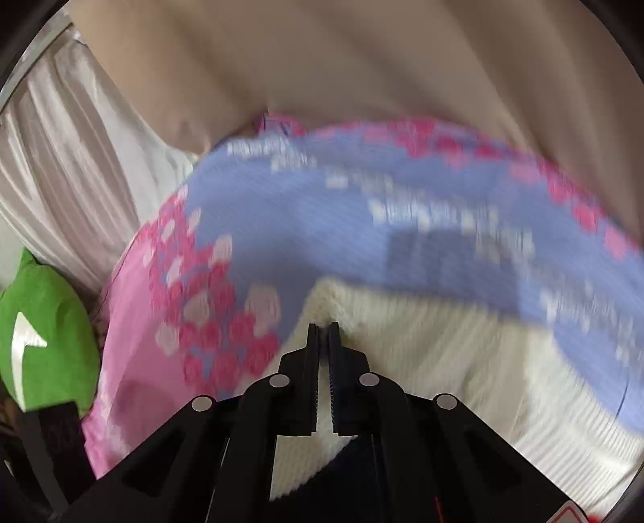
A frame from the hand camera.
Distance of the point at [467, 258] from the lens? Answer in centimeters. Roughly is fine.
16
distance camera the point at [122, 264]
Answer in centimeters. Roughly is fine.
38
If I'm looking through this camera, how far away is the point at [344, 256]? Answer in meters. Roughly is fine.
0.20
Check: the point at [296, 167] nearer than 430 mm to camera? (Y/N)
Y
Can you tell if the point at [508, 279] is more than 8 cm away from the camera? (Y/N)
Y
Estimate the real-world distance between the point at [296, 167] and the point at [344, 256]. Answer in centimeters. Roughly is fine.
15
